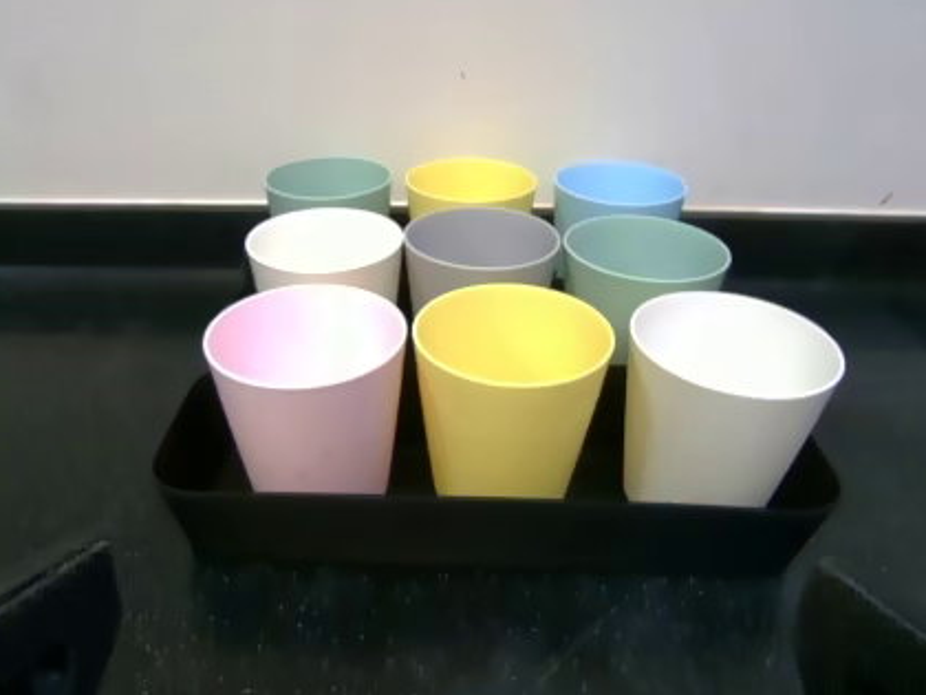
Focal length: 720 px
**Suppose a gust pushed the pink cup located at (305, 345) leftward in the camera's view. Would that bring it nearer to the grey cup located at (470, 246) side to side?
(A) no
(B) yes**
A

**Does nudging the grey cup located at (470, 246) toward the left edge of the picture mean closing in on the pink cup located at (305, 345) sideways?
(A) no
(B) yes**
B

